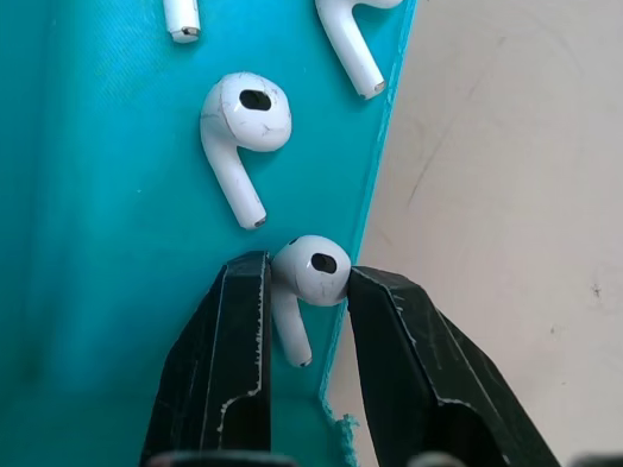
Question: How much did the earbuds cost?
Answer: Can't tell from the photo.

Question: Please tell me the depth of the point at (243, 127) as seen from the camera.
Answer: 4 inches.

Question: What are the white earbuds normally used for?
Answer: They are used for listening to audio.

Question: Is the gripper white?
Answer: No, it's black.

